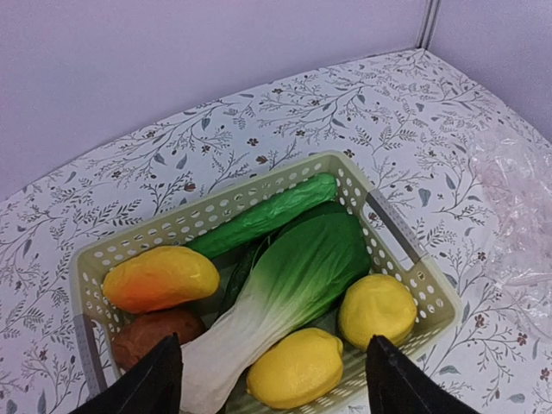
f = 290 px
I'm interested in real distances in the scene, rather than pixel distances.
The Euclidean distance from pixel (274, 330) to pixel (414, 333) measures 0.137 m.
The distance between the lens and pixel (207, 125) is 0.455 m.
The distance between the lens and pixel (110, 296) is 0.237 m.
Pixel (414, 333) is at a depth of 0.238 m.
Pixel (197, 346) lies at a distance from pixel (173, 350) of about 0.119 m.
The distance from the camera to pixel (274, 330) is 0.212 m.
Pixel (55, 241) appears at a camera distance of 0.329 m.
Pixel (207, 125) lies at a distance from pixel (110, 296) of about 0.308 m.
